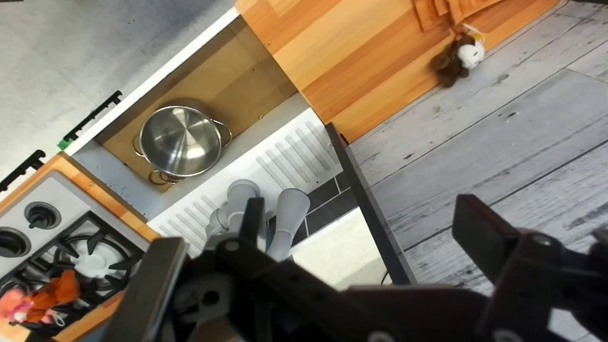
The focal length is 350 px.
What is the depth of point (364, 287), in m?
0.10
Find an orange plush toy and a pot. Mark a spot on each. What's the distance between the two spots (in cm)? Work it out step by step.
Orange plush toy: at (24, 308), depth ≈ 55.6 cm
Pot: at (182, 144), depth ≈ 55.9 cm
Difference across the image ≈ 36.3 cm
Depth difference = 55.9 − 55.6 = 0.3 cm
Total distance = √(difference across the image² + depth difference²) = √(36.3² + 0.3²) = 36.3 cm
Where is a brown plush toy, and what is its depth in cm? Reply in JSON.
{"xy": [450, 69], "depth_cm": 44.8}
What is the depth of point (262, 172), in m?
0.53
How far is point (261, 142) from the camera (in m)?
0.51
